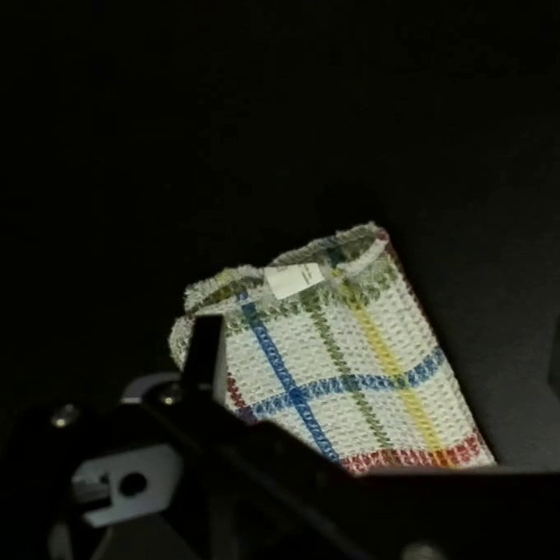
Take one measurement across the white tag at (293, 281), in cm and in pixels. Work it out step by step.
Real span ~ 2.7 cm
Endpoints: (268, 284), (325, 278)
Span in the image = sqrt((325 - 268)**2 + (284 - 278)**2) = 57 px
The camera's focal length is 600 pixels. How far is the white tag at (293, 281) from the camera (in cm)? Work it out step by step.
Depth = focal length * real span / span in the image = 600 * 2.7 / 57 = 28.4 cm
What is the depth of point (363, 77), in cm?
23.9
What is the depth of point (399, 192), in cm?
25.1
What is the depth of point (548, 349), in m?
0.257
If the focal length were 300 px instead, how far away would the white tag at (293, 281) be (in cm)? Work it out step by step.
Depth = focal length * real span / span in the image = 300 * 2.7 / 57 = 14.2 cm
